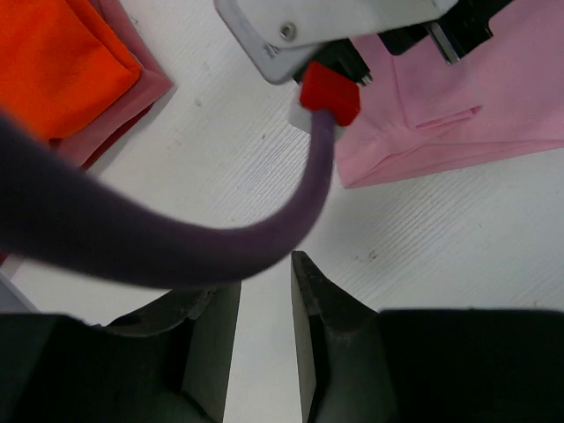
What's the depth of the spot at (x=337, y=162) in this frame? Round it.
That's 27 centimetres.

Is the spot at (x=347, y=94) nearer the camera than the spot at (x=392, y=218) is? (Y/N)
Y

Compute the depth of the spot at (x=400, y=62) in camera coordinates. Round it.
Its depth is about 25 centimetres.

Would the spot at (x=141, y=291) be more than 20 centimetres from the camera in this shot? (Y/N)
Y

What distance is the spot at (x=152, y=307) from the camera at? Round it.
Approximately 8 centimetres.

